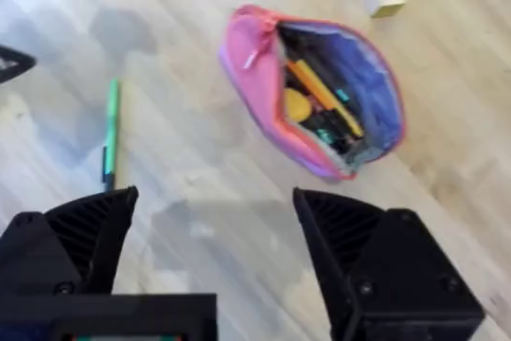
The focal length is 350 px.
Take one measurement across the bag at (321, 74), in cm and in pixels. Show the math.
Physical size: about 13.2 cm
Opposite edges: (257, 122), (367, 41)
Size in pixels = sqrt((367 - 257)^2 + (122 - 41)^2) = 137 px
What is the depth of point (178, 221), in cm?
41.3
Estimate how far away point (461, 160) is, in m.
0.420
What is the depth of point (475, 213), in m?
0.416
